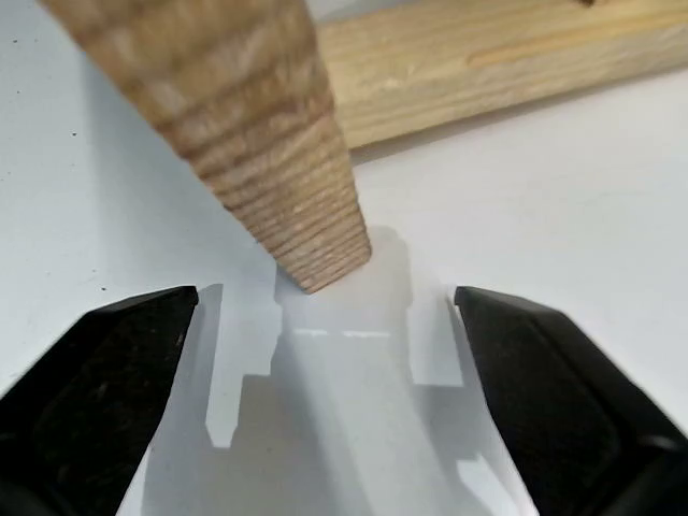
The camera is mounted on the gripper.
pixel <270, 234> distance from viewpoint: 0.074 meters
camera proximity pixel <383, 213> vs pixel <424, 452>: Pixel <424, 452>
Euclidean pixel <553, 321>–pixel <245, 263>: 0.096 meters
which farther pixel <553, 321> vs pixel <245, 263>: Pixel <245, 263>
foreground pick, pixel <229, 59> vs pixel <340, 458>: Pixel <229, 59>
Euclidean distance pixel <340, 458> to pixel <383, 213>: 0.082 meters
